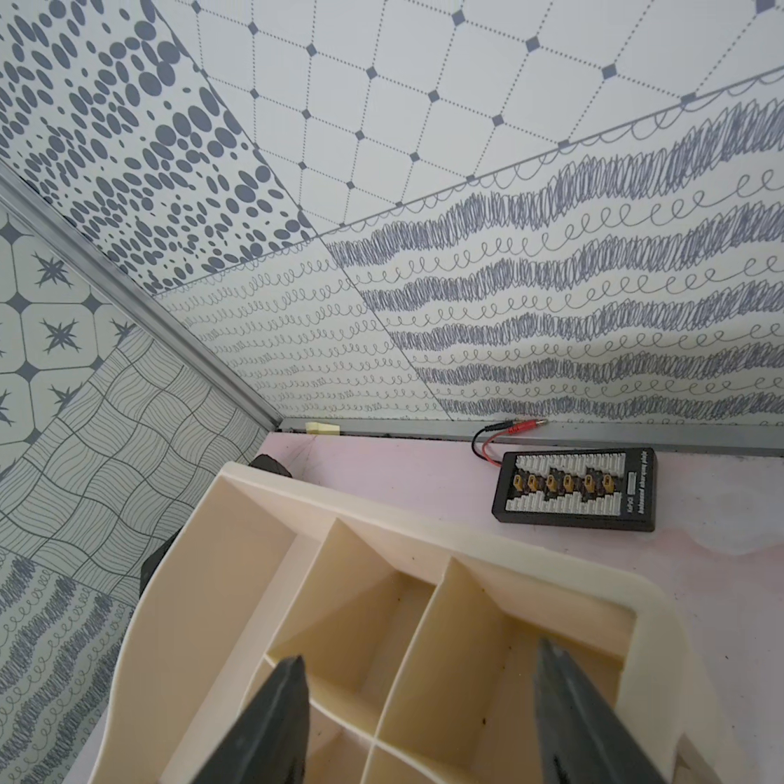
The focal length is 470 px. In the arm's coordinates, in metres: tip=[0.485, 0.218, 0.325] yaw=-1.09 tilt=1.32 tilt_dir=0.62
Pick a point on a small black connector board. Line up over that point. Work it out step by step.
Small black connector board: at (577, 487)
Spot straight below the gripper: below the picture
Gap right in the picture ≈ 0.010 m
Gap up in the picture ≈ 0.235 m
Picture right, in the arm's axes = (cos(yaw), sin(yaw)) = (cos(-1.09), sin(-1.09)) = (0.462, -0.887)
Picture up, in the arm's axes = (-sin(yaw), cos(yaw)) = (0.887, 0.462)
Move = gap right · picture right + gap up · picture up = 0.010 · (0.462, -0.887) + 0.235 · (0.887, 0.462) = (0.213, 0.100) m
Target = tip + move = (0.485, 0.218) + (0.213, 0.100) = (0.698, 0.318) m
Distance to move = √(0.213² + 0.100²) = 0.235 m
Lined up already (within 0.02 m)? 0.235 ≥ 0.02, so no
